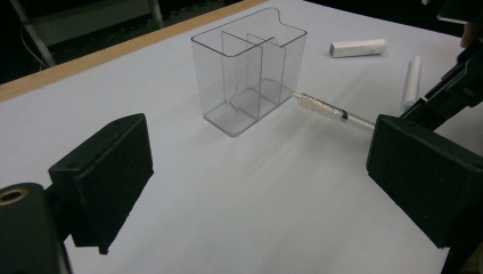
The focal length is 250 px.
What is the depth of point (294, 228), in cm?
21.3
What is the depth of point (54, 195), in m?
0.06
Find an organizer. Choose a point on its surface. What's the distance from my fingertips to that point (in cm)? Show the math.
Where the fingertips would meet: at (263, 141), depth ≈ 11.2 cm
Organizer: at (248, 51), depth ≈ 23.1 cm
Ahead = object depth - fingertip depth = 23.1 - 11.2 = 11.9 cm
Right of the fingertips ≈ -0.3 cm
Down from the fingertips ≈ -8.1 cm
Distance = sqrt(ahead^2 + right^2 + down^2) = sqrt(11.9^2 + (-0.3)^2 + (-8.1)^2) = 14.4 cm
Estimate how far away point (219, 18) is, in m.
0.59
